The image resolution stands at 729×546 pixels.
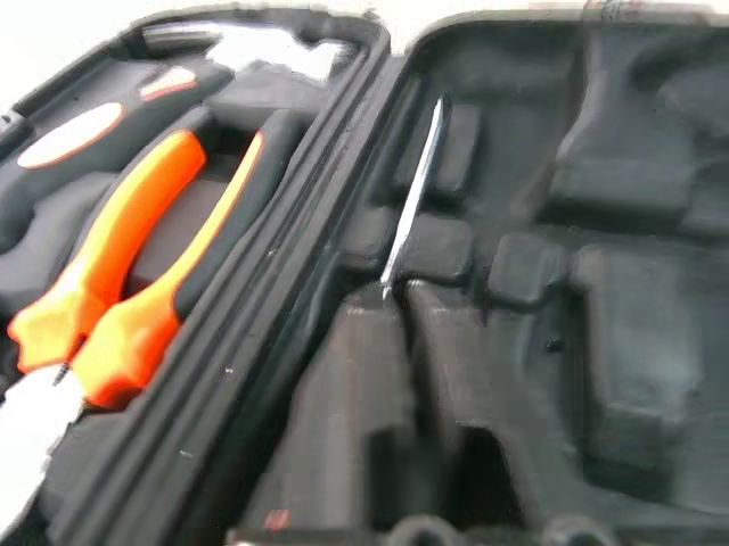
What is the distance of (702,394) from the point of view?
0.093m

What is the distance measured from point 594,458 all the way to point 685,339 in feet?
0.106

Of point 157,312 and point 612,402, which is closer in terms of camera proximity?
point 612,402

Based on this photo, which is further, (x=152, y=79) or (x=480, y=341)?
(x=152, y=79)

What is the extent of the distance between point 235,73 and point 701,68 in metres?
0.169

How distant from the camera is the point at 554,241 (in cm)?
12.4

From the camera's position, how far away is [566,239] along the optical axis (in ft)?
0.406

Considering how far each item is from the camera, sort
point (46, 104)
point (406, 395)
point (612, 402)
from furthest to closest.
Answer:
1. point (46, 104)
2. point (612, 402)
3. point (406, 395)

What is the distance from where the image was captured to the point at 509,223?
128mm

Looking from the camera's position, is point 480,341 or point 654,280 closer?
point 480,341

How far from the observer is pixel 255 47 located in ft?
0.634

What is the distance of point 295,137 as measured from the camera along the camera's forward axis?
0.145 m

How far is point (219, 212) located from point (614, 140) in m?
0.115

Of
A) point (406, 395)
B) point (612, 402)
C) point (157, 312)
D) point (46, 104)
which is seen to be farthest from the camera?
point (46, 104)

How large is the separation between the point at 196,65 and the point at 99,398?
145 mm

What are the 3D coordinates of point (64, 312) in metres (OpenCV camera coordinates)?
(-0.074, 0.009, 0.110)

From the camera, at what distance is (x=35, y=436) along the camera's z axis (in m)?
0.095

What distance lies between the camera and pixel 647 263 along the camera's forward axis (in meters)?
0.105

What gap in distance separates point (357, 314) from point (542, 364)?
0.148ft

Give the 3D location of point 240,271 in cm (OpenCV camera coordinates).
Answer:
(-3.0, -0.1, 11.1)

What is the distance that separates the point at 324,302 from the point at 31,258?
0.086 m

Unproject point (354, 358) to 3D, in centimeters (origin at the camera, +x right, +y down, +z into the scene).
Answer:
(-0.2, 1.3, 6.9)

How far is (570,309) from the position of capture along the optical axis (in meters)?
0.106
